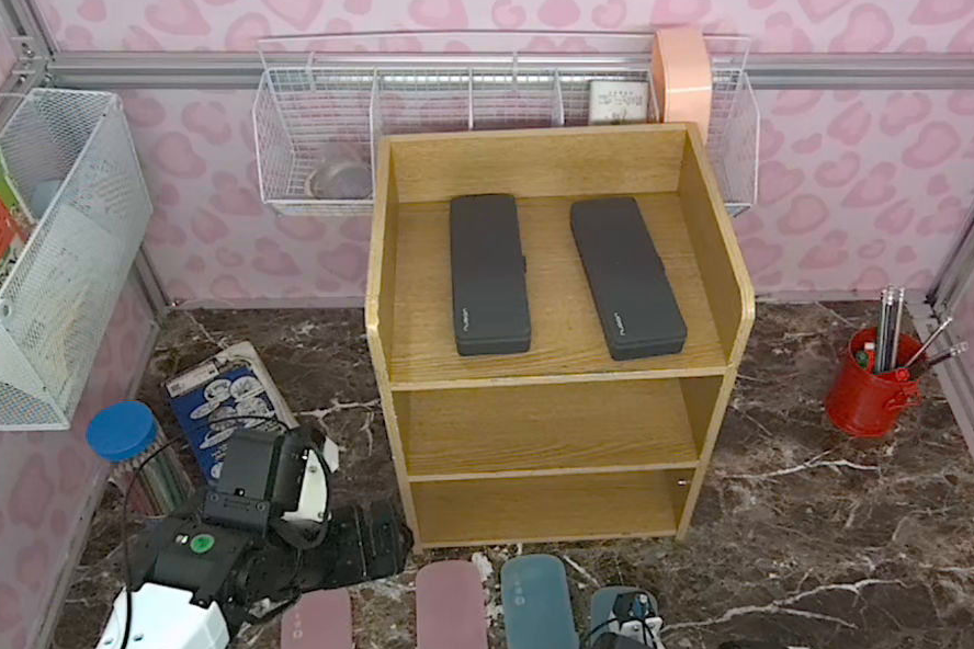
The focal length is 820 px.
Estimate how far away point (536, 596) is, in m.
0.924
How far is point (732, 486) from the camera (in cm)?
103.0
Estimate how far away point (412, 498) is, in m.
0.874
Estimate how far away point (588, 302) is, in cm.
78.5
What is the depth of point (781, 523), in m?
0.997
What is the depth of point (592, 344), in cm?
75.2
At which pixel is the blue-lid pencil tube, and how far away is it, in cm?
(148, 477), 87.5 cm
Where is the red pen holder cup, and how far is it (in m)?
(873, 385), 1.027 m
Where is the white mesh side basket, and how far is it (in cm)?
(22, 359), 73.6 cm
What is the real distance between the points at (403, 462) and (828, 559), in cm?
52.1
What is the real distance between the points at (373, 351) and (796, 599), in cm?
57.4
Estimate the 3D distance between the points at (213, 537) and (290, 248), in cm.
71.3
